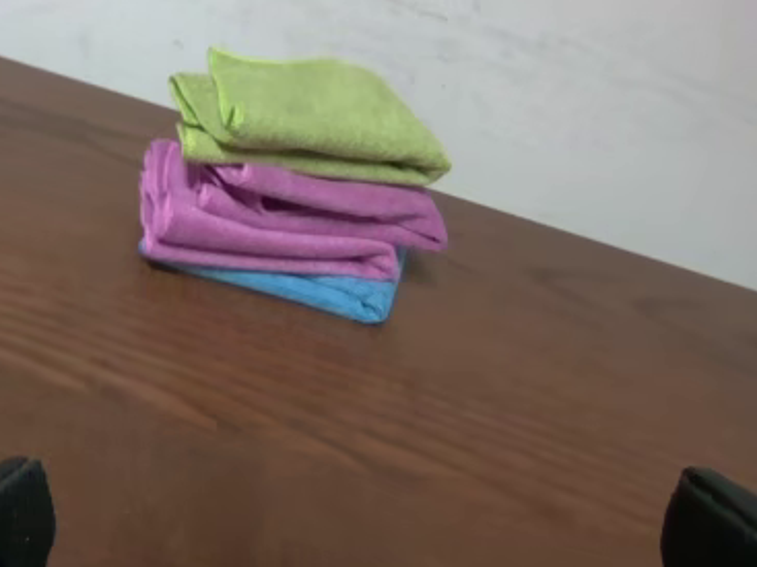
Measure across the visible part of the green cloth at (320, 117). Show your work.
Real size ≈ 15.5 cm
Endpoints: (178, 103), (426, 128)
Size in pixels = √((426 - 178)² + (128 - 103)²) = 249 px
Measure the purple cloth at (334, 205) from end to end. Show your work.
Real size ≈ 15.2 cm
Endpoints: (200, 188), (441, 220)
Size in pixels = √((441 - 200)² + (220 - 188)²) = 243 px
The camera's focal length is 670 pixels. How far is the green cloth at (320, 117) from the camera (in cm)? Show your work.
Distance from the camera = focal length · real size / size in pixels = 670 · 15.5 / 249 = 41.7 cm
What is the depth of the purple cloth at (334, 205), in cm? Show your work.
Distance from the camera = focal length · real size / size in pixels = 670 · 15.2 / 243 = 41.9 cm
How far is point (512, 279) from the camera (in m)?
0.531
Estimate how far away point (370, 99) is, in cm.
44.7
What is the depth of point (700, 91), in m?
0.612
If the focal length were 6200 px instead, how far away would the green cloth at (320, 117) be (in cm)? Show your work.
Distance from the camera = focal length · real size / size in pixels = 6200 · 15.5 / 249 = 385.9 cm
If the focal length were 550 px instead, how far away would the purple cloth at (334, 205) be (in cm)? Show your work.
Distance from the camera = focal length · real size / size in pixels = 550 · 15.2 / 243 = 34.4 cm
